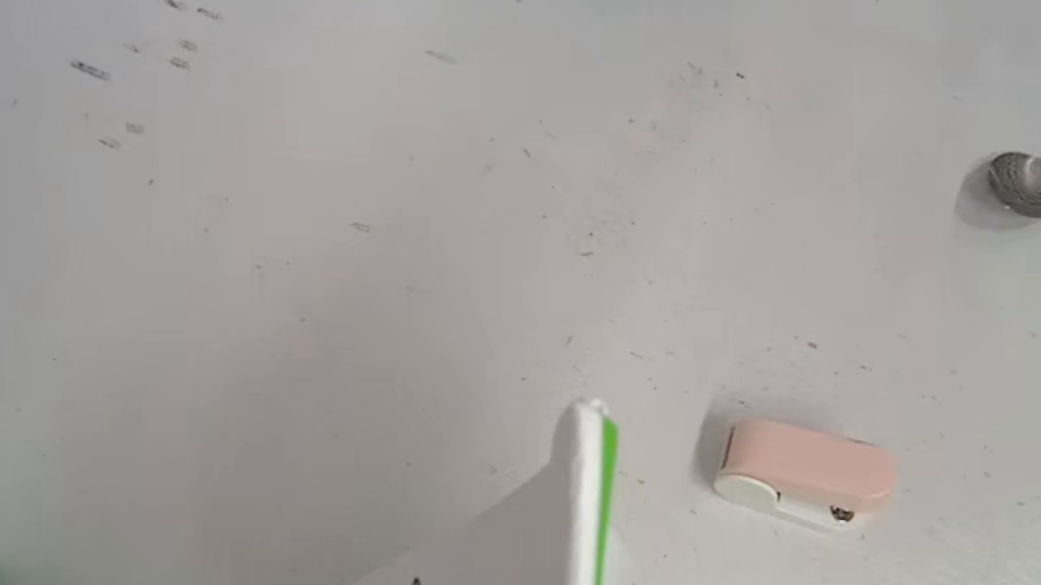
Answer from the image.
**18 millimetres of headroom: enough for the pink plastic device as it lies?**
No.

